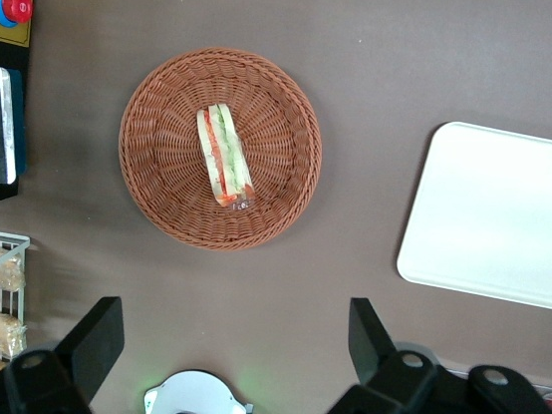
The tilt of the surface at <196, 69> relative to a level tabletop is 55°.
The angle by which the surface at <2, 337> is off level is 3°.
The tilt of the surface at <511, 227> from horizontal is 0°.
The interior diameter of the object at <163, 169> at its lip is 27 centimeters.
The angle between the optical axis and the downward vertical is 17°.
